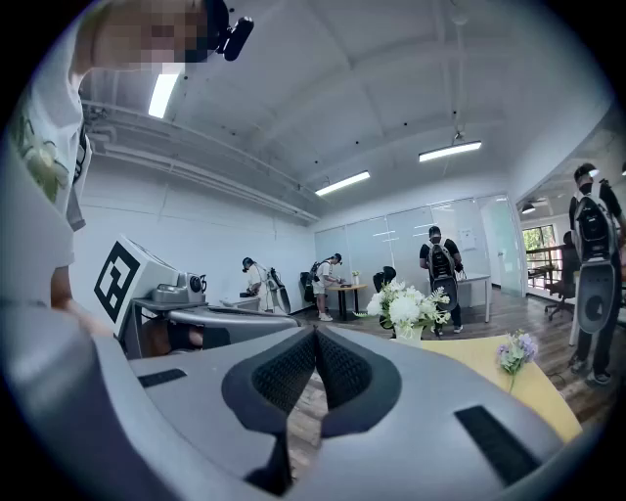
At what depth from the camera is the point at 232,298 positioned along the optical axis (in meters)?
2.549

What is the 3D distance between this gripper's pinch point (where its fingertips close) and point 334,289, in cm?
352.9

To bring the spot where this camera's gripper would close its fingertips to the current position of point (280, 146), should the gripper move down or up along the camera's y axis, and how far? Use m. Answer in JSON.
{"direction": "up", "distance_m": 2.534}

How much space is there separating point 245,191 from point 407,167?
4282mm

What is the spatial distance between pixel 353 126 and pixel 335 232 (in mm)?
2949

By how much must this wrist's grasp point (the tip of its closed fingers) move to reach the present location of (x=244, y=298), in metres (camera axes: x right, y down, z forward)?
(-1.332, 0.819, 2.446)

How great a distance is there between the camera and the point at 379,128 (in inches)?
101.91

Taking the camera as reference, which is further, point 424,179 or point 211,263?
point 424,179

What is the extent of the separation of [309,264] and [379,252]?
7.232 ft

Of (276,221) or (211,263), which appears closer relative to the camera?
(211,263)

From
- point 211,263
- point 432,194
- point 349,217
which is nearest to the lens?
point 211,263

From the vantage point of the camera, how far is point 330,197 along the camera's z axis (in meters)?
4.878

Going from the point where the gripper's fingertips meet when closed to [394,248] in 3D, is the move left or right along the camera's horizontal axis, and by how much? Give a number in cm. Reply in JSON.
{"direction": "right", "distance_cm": 207.9}

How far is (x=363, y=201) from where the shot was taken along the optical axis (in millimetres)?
4231

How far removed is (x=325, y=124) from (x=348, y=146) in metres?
0.842

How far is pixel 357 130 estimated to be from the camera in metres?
2.687

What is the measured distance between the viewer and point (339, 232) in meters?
4.577

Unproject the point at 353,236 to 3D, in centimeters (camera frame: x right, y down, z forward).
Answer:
(111.9, -47.2, 430.5)

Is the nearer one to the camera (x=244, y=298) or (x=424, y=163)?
(x=244, y=298)

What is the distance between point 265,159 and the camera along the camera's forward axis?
10.932 ft

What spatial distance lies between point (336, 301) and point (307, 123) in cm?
462.3

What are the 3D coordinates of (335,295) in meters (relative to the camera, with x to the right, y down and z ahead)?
(0.587, 1.307, 4.419)

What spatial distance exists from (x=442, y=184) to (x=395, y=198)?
4.391 ft

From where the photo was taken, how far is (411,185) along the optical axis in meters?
3.460

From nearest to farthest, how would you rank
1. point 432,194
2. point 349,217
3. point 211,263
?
point 211,263, point 432,194, point 349,217

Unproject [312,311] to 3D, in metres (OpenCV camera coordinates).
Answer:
(-0.100, 1.816, 4.358)

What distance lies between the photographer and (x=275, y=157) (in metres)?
3.304
